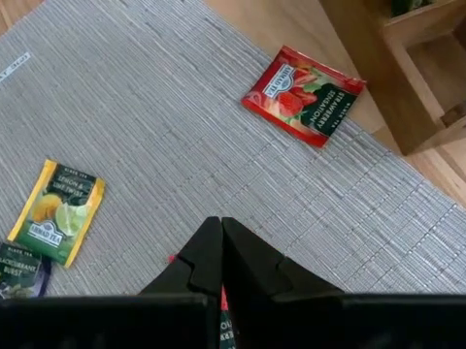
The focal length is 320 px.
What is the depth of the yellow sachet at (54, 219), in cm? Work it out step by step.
Actual span ≈ 7.4 cm
Edge pixels: (39, 252), (77, 170)
Span in pixels = √((77 − 39)² + (252 − 170)²) = 90 px
Depth = focal length × actual span ÷ span in pixels = 320 × 7.4 ÷ 90 = 26.3 cm
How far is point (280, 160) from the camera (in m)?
0.24
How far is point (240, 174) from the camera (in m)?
0.25
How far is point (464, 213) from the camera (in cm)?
20.9
